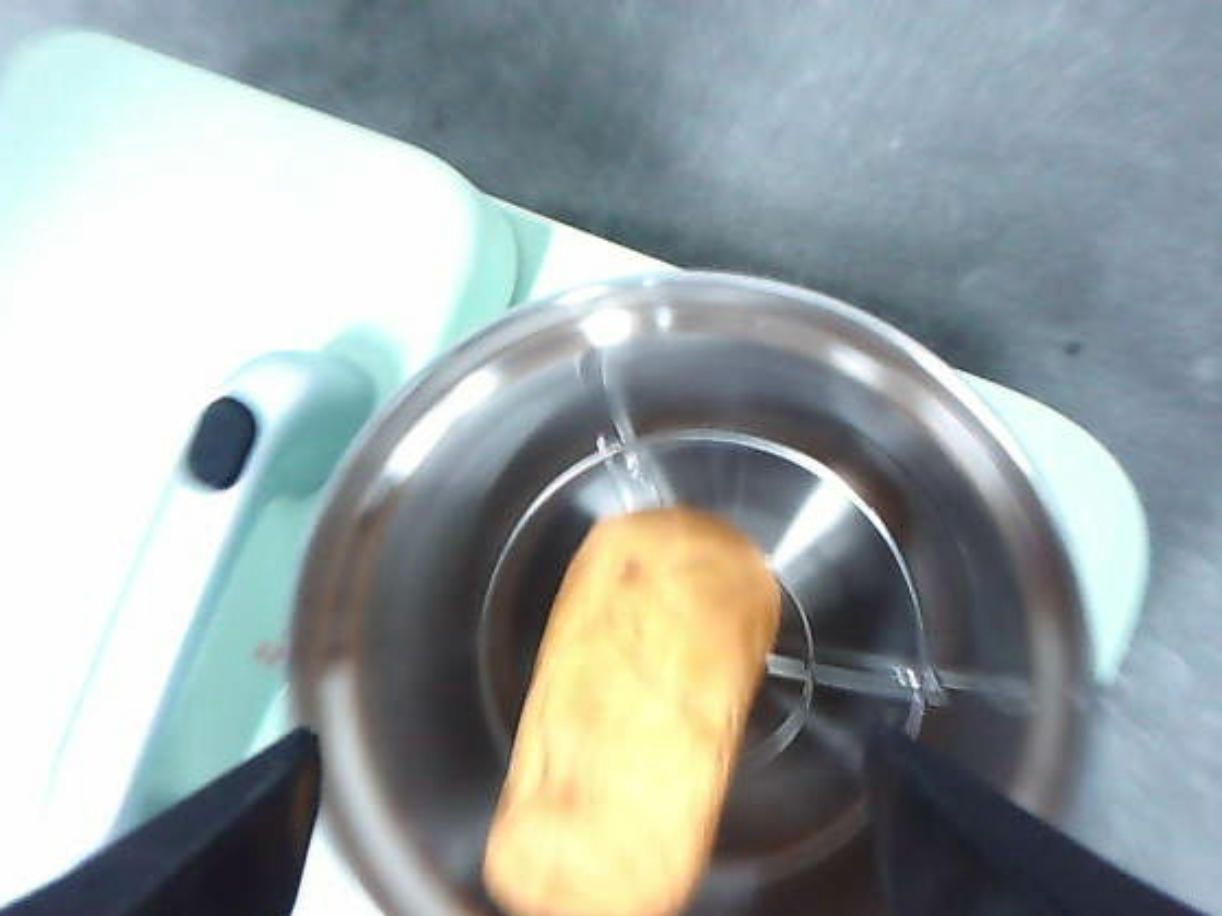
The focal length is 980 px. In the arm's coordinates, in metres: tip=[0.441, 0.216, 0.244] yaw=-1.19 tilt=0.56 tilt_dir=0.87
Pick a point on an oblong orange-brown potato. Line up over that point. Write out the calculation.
Oblong orange-brown potato: at (632, 718)
Going straight down, the gripper lands at: (695, 718)
Offset right in the picture ≈ -0.011 m
Offset up in the picture ≈ -0.001 m
Picture right, in the arm's axes = (cos(yaw), sin(yaw)) = (cos(-1.19), sin(-1.19)) = (0.372, -0.928)
Picture up, in the arm's axes = (-sin(yaw), cos(yaw)) = (0.928, 0.372)
Move = offset right × picture right + offset up × picture up = -0.011 × (0.372, -0.928) + (-0.001) × (0.928, 0.372) = (-0.005, 0.010) m
New position = tip + move = (0.441, 0.216) + (-0.005, 0.010) = (0.436, 0.226) m
Distance to move = √((-0.005)² + 0.010²) = 0.011 m
Already lined up (within 0.02 m)? 0.011 < 0.02, so yes
